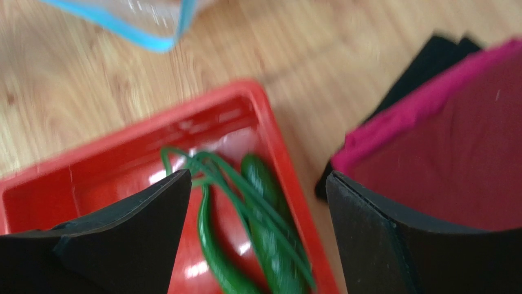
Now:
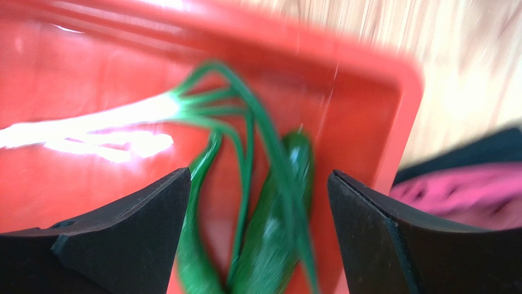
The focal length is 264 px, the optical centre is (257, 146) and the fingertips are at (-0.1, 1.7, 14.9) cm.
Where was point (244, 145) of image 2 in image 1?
[224, 184]
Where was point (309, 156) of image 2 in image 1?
[263, 168]
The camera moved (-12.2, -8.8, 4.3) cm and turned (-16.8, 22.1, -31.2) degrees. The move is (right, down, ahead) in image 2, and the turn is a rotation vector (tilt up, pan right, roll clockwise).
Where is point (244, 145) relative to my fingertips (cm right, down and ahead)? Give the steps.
Match in image 1: (224, 184)
Lens distortion: small
Without the rotation = (224, 184) rotated by (16.8, -22.1, 31.2) degrees = (117, 52)
Parallax in x = 117 − 244 = -127 px
Pixels from centre = 117 − 257 = -140 px
Depth = (focal length × move right − pixels from centre × move ahead) / parallax = (264 × (-12.2) − (-140) × 4.3) / (-127) = (-3220.8 − (-602)) / (-127) = -2618.8 / (-127) = 20.6 cm
Right of the camera = (x − centre x) × depth / focal length = (244 − 257) × 20.6 / 264 = -1.0 cm
Down from the camera = (y − centre y) × depth / focal length = (145 − 146) × 20.6 / 264 = -0.1 cm
From the fingertips = (right, down, depth) − fingertips = (-1.0, -0.1, 20.6) − (-0.1, 1.7, 14.9) = (-0.9, -1.8, 5.7) cm
Between the fingers? no
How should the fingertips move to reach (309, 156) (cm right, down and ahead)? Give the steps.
Match in image 1: (263, 168)
Lens distortion: small
Without the rotation = (263, 168) rotated by (16.8, -22.1, 31.2) degrees = (169, 62)
Parallax in x = 169 − 309 = -140 px
Pixels from centre = 169 − 257 = -88 px
Depth = (focal length × move right − pixels from centre × move ahead) / parallax = (264 × (-12.2) − (-88) × 4.3) / (-140) = (-3220.8 − (-378.4)) / (-140) = -2842.4 / (-140) = 20.3 cm
Right of the camera = (x − centre x) × depth / focal length = (309 − 257) × 20.3 / 264 = 4.0 cm
Down from the camera = (y − centre y) × depth / focal length = (156 − 146) × 20.3 / 264 = 0.8 cm
From the fingertips = (right, down, depth) − fingertips = (4.0, 0.8, 20.3) − (-0.1, 1.7, 14.9) = (4.1, -0.9, 5.4) cm
Between the fingers? no
